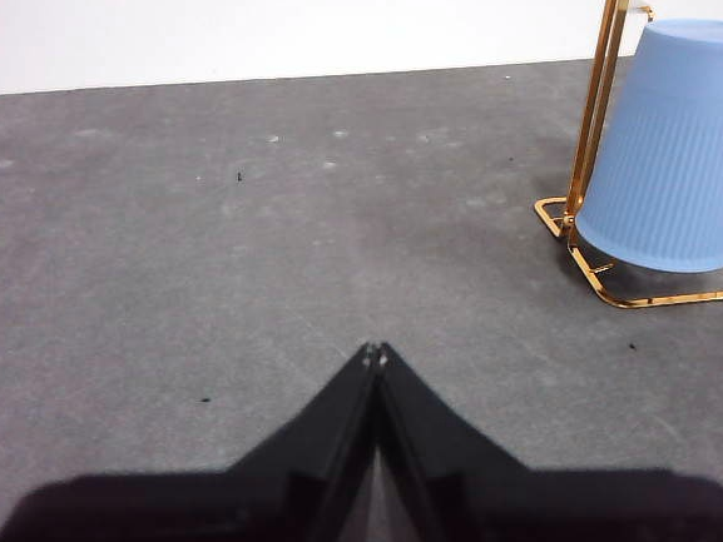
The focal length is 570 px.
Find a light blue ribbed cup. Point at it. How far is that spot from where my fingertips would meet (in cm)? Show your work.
Where the fingertips would meet: pixel (374, 362), depth ≈ 13.3 cm
Light blue ribbed cup: pixel (664, 205), depth ≈ 27.1 cm
Forward = object depth − fingertip depth = 27.1 − 13.3 = 13.8 cm
Right of the fingertips ≈ 13.7 cm
Down from the fingertips ≈ -4.7 cm
Total distance = √(forward² + right² + down²) = √(13.8² + 13.7² + (-4.7)²) = 20.0 cm
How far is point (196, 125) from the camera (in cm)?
57.4
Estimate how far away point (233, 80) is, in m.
0.698
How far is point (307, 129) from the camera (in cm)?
56.3
